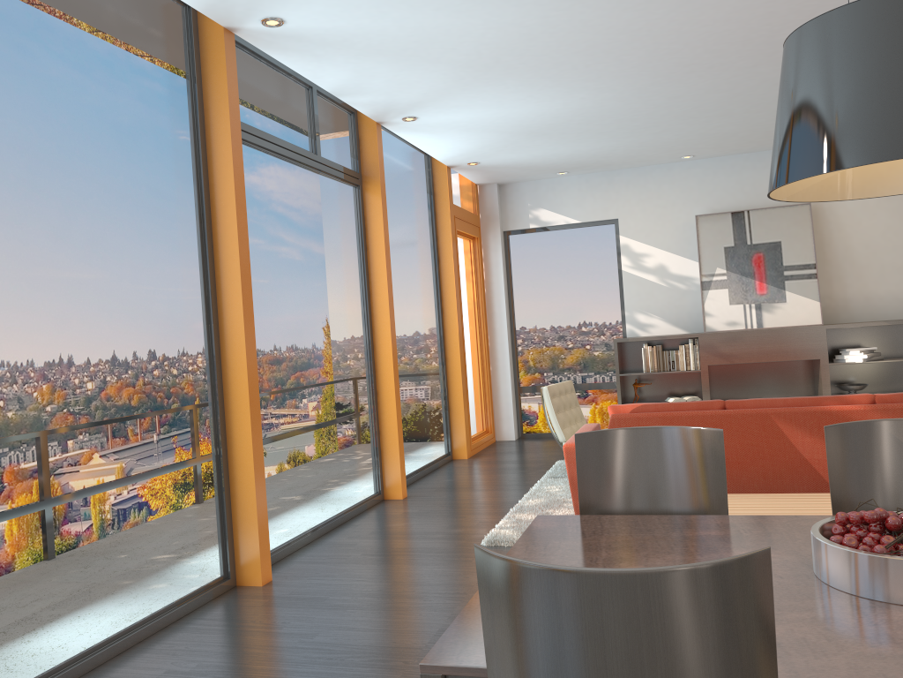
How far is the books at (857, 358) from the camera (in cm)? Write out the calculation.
Edge pixels: (834, 359), (882, 357)
Real size: about 50.2 cm
Apparent size = sqrt((882 - 834)^2 + (359 - 357)^2) = 48 px
Focal length: about 780 px
Distance from the camera = focal length * real size / apparent size = 780 * 50.2 / 48 = 815.8 cm
